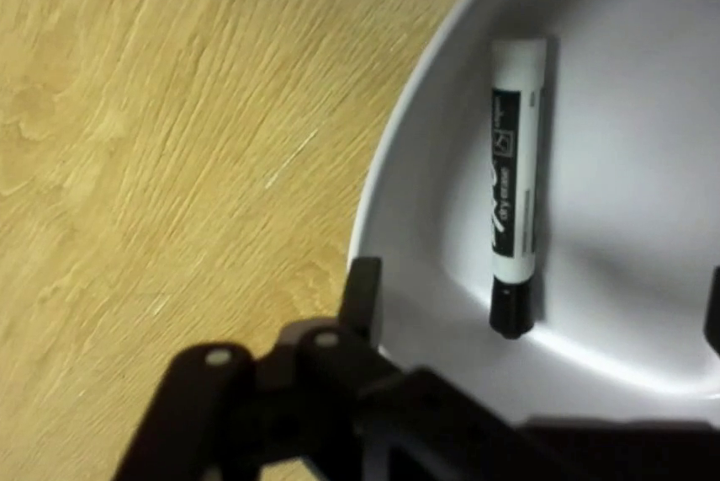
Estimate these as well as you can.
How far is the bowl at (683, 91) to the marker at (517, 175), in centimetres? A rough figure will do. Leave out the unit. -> 6
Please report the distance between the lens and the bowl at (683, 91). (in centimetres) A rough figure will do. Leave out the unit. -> 21
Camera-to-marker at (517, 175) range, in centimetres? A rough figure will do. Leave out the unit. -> 23
